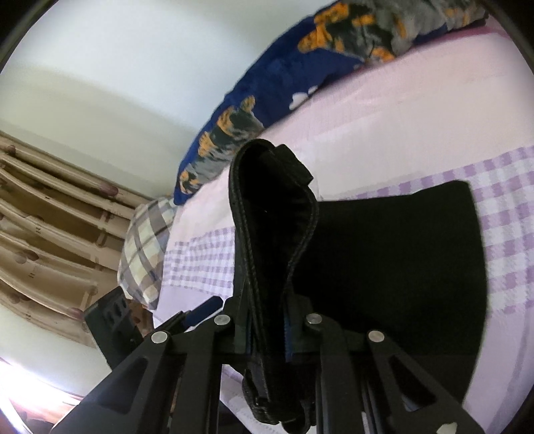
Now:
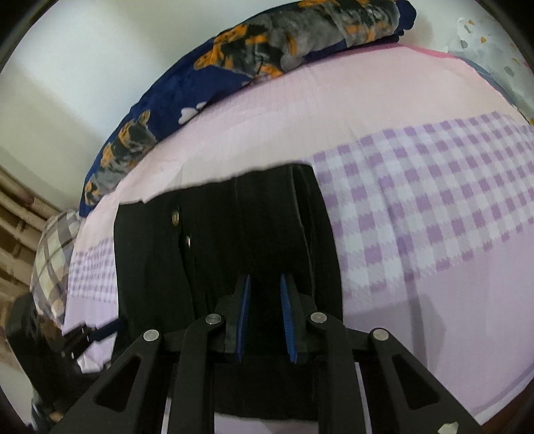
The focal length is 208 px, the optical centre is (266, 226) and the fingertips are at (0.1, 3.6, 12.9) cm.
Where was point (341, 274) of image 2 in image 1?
[487, 297]
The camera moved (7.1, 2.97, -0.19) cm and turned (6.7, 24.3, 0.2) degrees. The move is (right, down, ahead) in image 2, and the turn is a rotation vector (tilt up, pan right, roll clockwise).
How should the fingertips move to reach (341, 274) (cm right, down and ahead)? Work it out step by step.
Same point in image 1: (487, 297)
Lens distortion: too large to triangulate
Depth ≈ 12.3 cm
Right of the camera ≈ 4.8 cm
Down from the camera ≈ 3.0 cm
From the fingertips = (right, down, depth) - fingertips = (4.8, 3.0, 12.3) - (0.1, 3.6, 12.9) = (4.7, -0.6, -0.6) cm
Between the fingers? maybe
